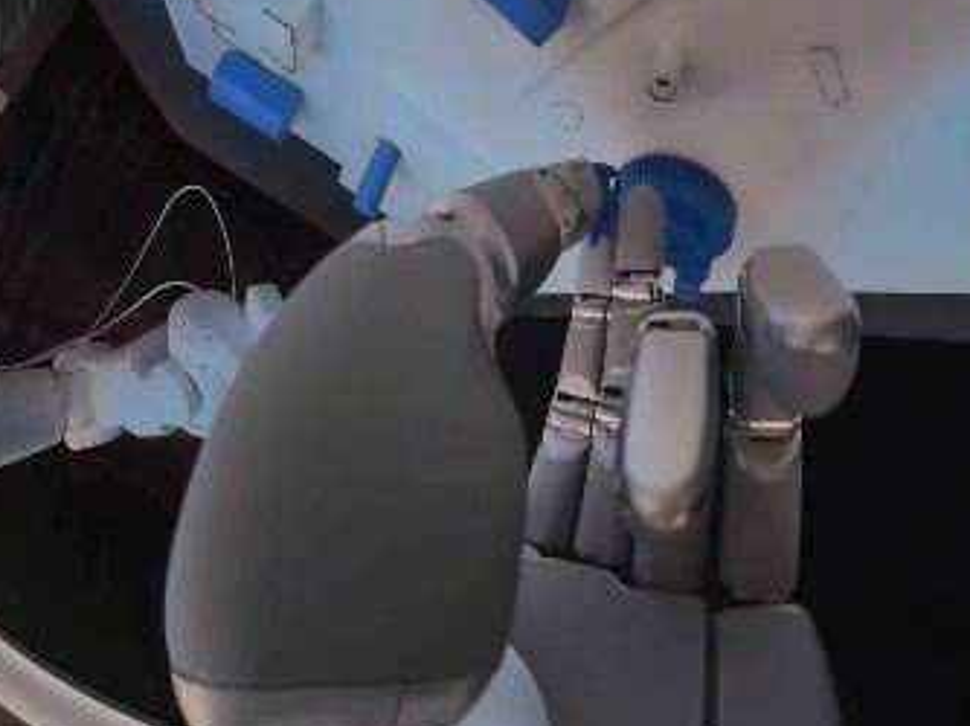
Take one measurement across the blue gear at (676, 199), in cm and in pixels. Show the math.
Real size: about 5.7 cm
Edges: (650, 155), (714, 263)
Apparent size = sqrt((714 - 650)^2 + (263 - 155)^2) = 126 px
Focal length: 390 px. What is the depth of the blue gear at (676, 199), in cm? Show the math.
Depth = focal length * real size / apparent size = 390 * 5.7 / 126 = 17.6 cm
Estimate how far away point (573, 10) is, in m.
0.106
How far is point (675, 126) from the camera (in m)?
0.139
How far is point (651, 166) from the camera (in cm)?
15.8
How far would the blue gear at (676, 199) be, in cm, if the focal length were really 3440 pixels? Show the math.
Depth = focal length * real size / apparent size = 3440 * 5.7 / 126 = 155.6 cm
